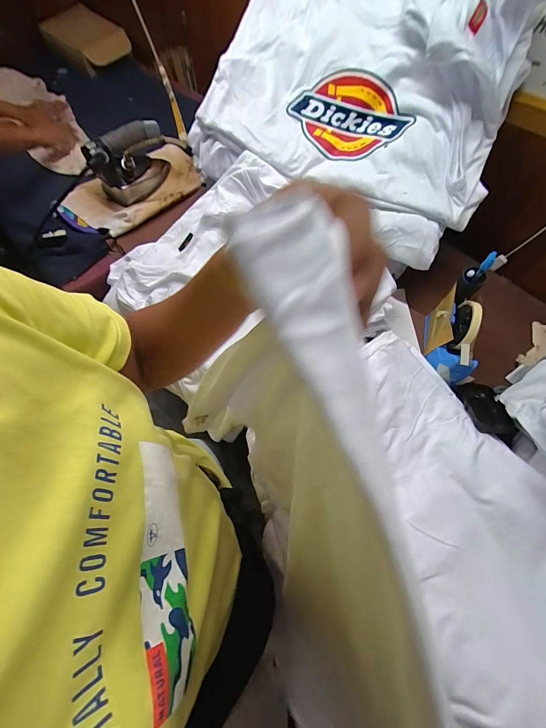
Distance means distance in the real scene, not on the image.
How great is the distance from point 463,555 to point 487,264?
1.384 feet

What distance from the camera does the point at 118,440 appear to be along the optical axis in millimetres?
195

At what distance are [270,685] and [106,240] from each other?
1.412m

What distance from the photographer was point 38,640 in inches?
5.16

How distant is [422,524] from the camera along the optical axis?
1.310ft

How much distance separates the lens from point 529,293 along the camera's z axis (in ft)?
2.168

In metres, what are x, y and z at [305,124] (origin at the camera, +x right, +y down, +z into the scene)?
(0.069, -0.502, 0.621)

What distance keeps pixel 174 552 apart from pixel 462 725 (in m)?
0.397

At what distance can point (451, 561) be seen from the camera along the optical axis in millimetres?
380

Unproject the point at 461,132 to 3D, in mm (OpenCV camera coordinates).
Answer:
(319, -393, 501)

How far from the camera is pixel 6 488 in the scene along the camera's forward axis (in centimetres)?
13.9

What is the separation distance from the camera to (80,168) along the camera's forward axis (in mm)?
959

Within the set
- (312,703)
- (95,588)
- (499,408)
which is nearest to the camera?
(95,588)

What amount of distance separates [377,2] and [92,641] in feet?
2.887

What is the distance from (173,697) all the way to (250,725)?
1.218 metres

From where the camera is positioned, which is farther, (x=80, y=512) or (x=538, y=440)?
(x=538, y=440)

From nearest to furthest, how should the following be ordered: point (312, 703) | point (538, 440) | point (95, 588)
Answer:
1. point (95, 588)
2. point (312, 703)
3. point (538, 440)

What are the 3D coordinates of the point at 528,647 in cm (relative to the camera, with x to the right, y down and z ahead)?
(28.8, 32.0, 33.4)

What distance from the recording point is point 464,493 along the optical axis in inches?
16.37

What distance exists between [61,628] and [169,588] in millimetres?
66

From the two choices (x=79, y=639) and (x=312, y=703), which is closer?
(x=79, y=639)

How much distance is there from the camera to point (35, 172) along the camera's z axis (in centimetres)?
101.4
